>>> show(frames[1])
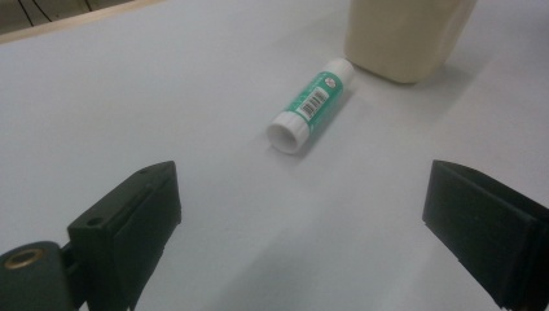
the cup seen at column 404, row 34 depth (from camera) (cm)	21.0
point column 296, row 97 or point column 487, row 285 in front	point column 487, row 285
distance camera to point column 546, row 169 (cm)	17.9
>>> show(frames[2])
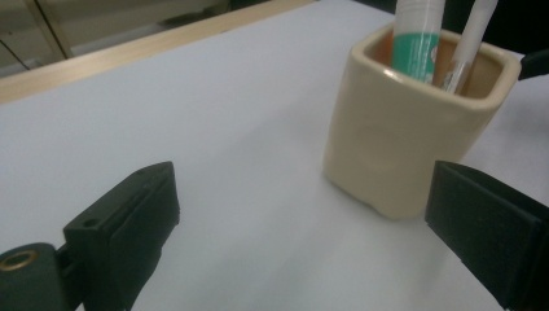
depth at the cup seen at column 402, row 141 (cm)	15.4
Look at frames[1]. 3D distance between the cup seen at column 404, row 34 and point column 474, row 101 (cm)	8.3
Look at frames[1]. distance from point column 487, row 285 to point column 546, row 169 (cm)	16.5
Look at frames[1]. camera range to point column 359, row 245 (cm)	14.6
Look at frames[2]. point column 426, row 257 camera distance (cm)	18.8
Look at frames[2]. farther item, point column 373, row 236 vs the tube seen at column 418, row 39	point column 373, row 236
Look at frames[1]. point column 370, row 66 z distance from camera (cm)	24.7
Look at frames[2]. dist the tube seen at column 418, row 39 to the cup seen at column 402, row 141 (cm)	6.0
